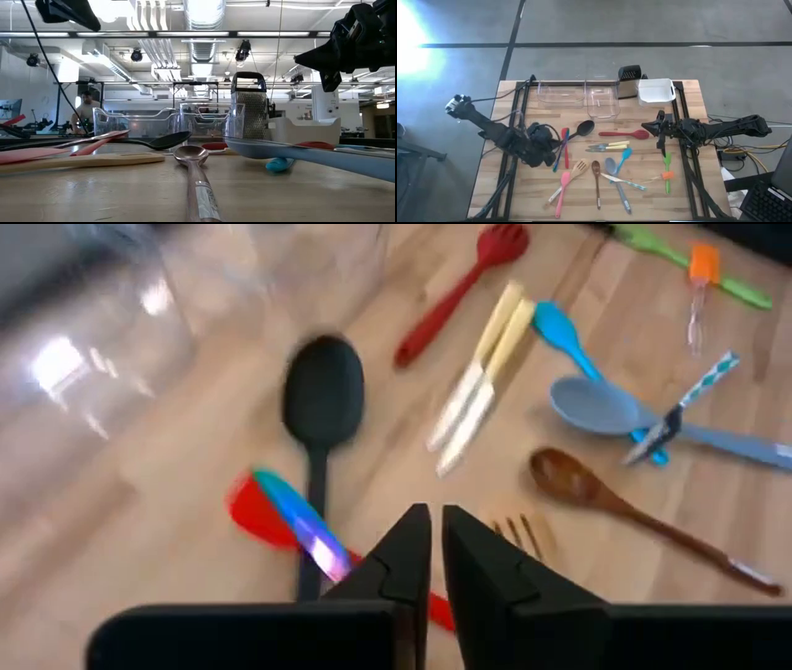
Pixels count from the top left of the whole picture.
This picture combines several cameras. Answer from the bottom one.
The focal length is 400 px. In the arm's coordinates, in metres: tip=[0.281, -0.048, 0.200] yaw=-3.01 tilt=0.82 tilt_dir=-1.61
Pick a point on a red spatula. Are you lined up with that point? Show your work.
Red spatula: at (266, 515)
Spot straight below the gripper: (365, 597)
Error right in the image ≈ -0.072 m
Error up in the image ≈ 0.049 m
Image right, in the arm's axes = (cos(yaw), sin(yaw)) = (cos(-3.01), sin(-3.01)) = (-0.991, -0.131)
Image up, in the arm's axes = (-sin(yaw), cos(yaw)) = (0.131, -0.991)
Move = error right · image right + error up · image up = -0.072 · (-0.991, -0.131) + 0.049 · (0.131, -0.991) = (0.078, -0.039) m
New position = tip + move = (0.281, -0.048) + (0.078, -0.039) = (0.359, -0.087) m
Distance to move = √(0.078² + (-0.039)²) = 0.087 m
Lined up (within 0.02 m)? 0.087 ≥ 0.02, so no
